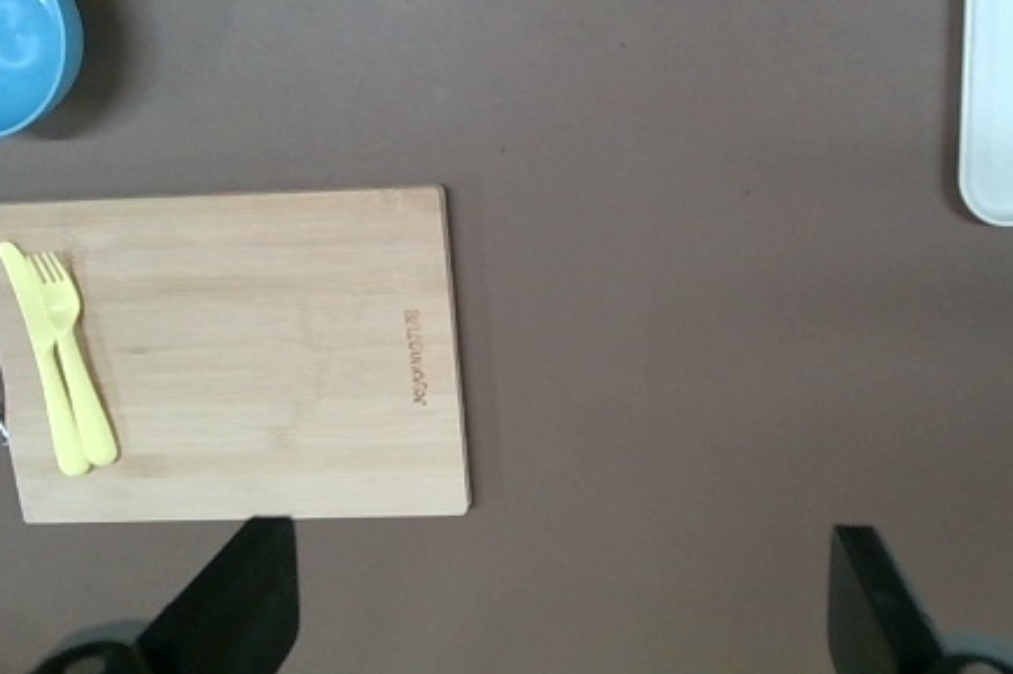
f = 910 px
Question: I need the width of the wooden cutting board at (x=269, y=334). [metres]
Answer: My estimate is 0.325 metres.

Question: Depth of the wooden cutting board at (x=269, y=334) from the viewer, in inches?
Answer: Roughly 24.6 inches.

